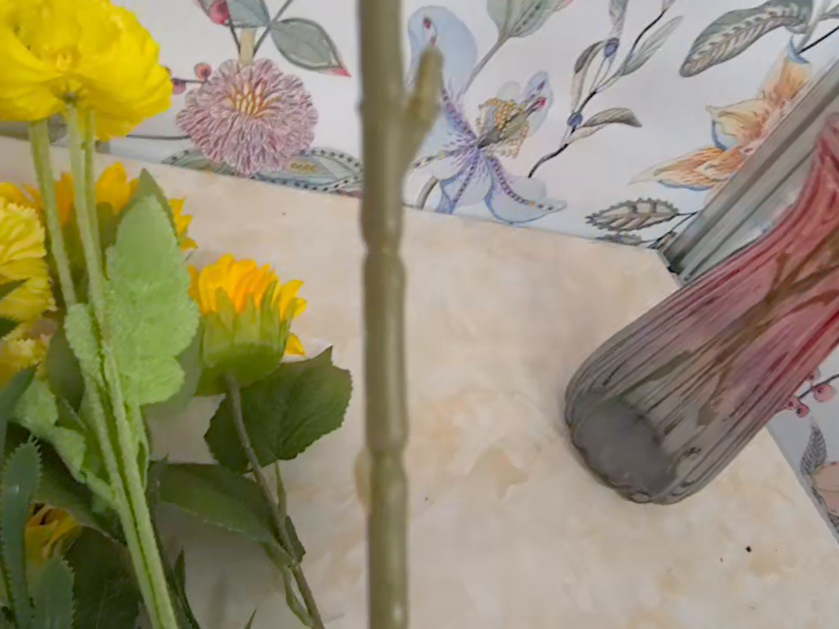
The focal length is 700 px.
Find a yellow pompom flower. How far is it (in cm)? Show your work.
Pixel: (248, 306)
Opposite edges: (246, 259), (255, 380)
Size in the image = sqrt((255 - 246)**2 + (380 - 259)**2) = 121 px
Physical size ~ 5.5 cm
Depth = focal length * physical size / size in the image = 700 * 5.5 / 121 = 31.8 cm
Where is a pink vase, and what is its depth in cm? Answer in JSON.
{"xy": [682, 387], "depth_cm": 38.9}
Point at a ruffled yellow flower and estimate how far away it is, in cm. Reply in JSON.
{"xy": [41, 38], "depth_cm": 24.3}
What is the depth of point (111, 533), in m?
0.233
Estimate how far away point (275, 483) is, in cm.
33.9
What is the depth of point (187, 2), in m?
0.391
